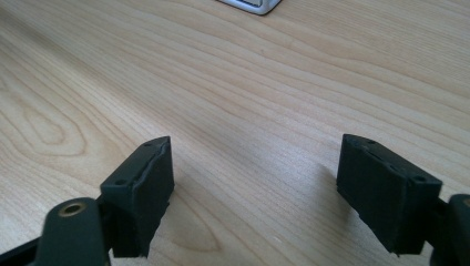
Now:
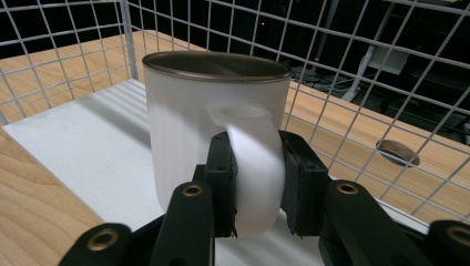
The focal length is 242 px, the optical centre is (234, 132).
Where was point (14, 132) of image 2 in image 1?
out of view
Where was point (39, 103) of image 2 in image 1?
out of view
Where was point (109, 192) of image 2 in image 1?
out of view
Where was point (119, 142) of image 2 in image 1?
out of view
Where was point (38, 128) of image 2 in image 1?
out of view
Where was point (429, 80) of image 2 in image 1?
out of view
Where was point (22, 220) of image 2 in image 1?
out of view
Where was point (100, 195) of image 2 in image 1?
out of view
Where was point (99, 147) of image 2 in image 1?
out of view
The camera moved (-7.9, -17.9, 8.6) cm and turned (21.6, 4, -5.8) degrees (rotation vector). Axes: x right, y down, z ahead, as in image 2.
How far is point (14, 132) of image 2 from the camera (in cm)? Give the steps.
Same point in image 1: out of view, so can't triangulate
Depth ≈ 23.0 cm
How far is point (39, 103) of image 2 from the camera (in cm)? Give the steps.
Same point in image 1: out of view, so can't triangulate
Depth ≈ 29.0 cm
